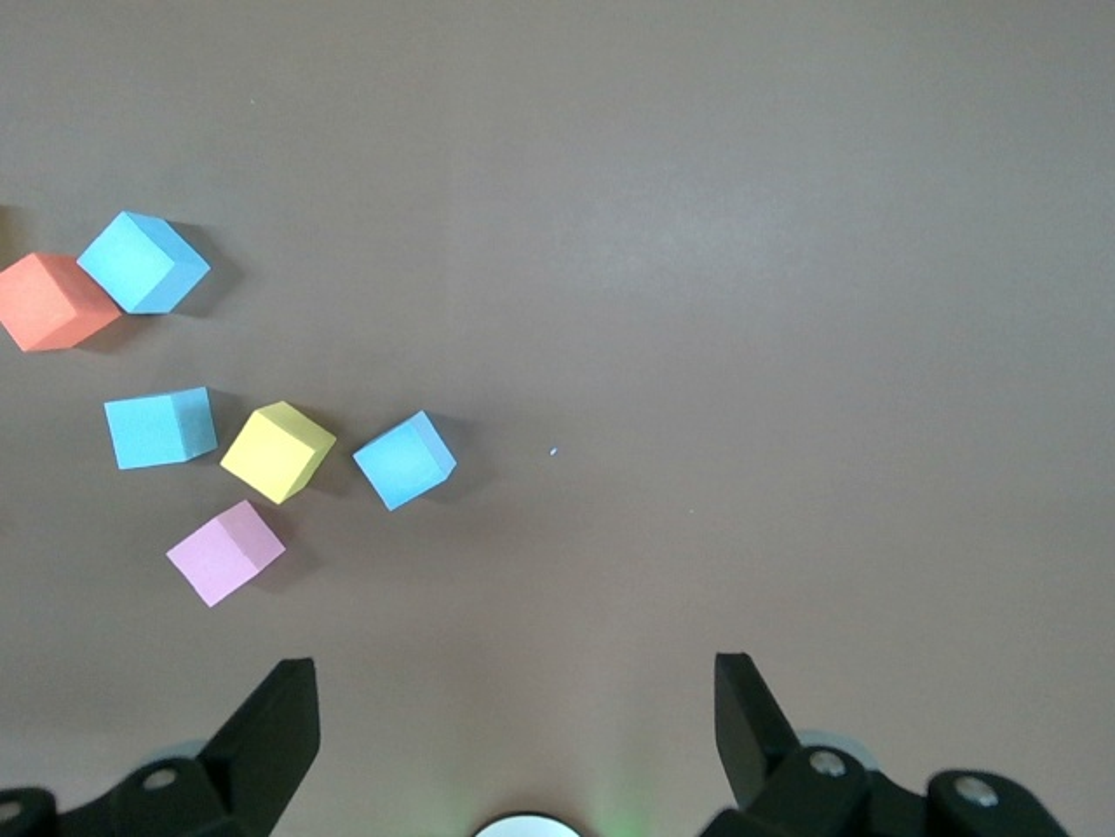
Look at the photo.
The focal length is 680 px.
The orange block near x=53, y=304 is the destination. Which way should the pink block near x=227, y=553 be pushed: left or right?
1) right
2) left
2
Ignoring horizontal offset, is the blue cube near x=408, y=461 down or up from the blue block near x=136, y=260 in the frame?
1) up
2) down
2
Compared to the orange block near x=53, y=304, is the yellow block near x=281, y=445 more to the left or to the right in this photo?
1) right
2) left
1
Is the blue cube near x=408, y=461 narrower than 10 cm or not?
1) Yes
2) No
1
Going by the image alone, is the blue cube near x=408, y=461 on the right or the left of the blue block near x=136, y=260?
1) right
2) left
1
